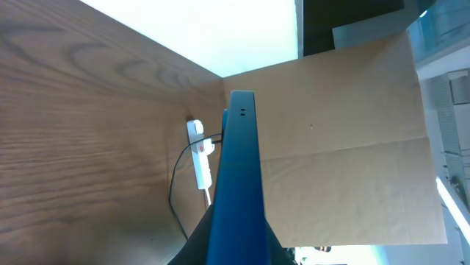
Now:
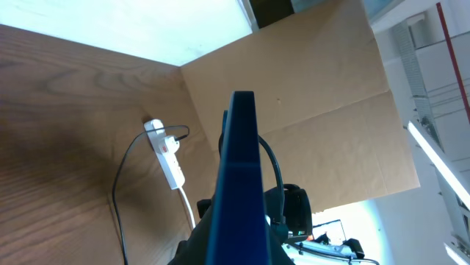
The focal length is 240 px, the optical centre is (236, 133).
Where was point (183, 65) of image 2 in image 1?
[226, 76]
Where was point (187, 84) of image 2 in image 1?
[226, 95]
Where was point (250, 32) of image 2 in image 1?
[296, 57]
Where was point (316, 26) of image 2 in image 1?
[362, 63]
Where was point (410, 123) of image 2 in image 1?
[438, 179]
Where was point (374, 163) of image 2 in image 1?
[400, 208]
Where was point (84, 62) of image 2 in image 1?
[152, 56]
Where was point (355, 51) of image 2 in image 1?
[396, 93]
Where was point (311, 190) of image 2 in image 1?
[330, 223]
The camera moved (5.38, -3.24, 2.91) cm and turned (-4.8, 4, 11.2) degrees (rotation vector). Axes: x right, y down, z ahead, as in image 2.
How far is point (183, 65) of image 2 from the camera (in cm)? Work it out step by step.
In image 1: (226, 76)
Lens distortion: small
With the camera's turn undone = (226, 76) rotated by (4.8, -4, -11.2) degrees = (196, 59)
Disparity in x = 196 - 183 = 13 px
Pixels from centre = 196 - 236 = -40 px
Depth = (focal length * move right - pixels from centre * move ahead) / disparity = (240 * 5.38 - (-40) * 2.91) / 13 = (1291.2 - (-116.4)) / 13 = 1407.6 / 13 = 108.3 cm
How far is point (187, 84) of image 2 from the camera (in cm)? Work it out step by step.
In image 1: (226, 95)
Lens distortion: small
With the camera's turn undone = (226, 95) rotated by (4.8, -4, -11.2) degrees = (200, 78)
Disparity in x = 200 - 187 = 13 px
Pixels from centre = 200 - 236 = -36 px
Depth = (focal length * move right - pixels from centre * move ahead) / disparity = (240 * 5.38 - (-36) * 2.91) / 13 = (1291.2 - (-104.76)) / 13 = 1395.96 / 13 = 107.4 cm
